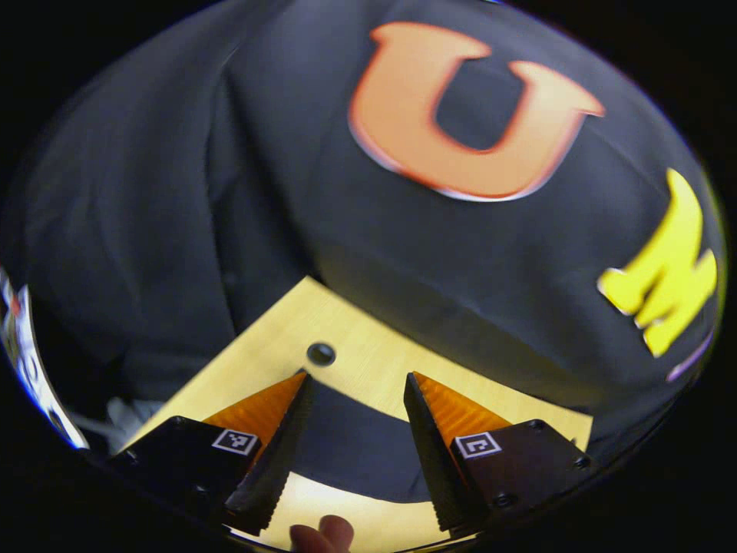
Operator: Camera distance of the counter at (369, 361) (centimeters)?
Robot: 44.7 cm
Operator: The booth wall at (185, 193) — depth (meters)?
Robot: 0.373 m
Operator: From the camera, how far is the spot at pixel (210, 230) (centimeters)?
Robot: 47.3 cm
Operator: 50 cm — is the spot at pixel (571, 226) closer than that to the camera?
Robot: Yep
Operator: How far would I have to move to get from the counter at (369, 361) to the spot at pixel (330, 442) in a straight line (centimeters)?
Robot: 19.4 cm
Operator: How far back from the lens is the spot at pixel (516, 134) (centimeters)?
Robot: 19.5 cm
